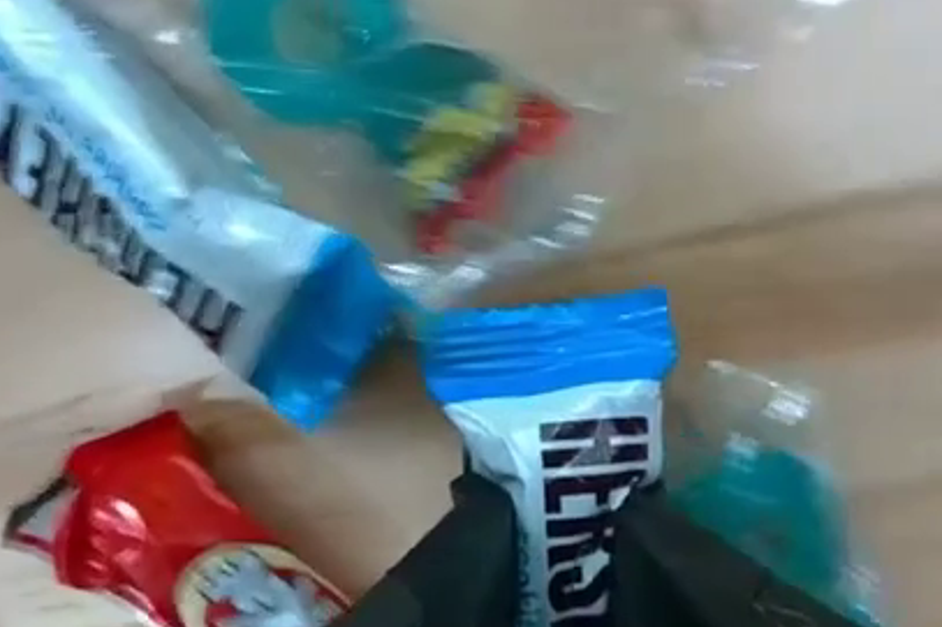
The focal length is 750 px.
To get my fingers lined up with the red candy seen at [149, 542], which way and how far do I move sideways? A rough figure will do. Don't use digits.
Answer:
left by six centimetres
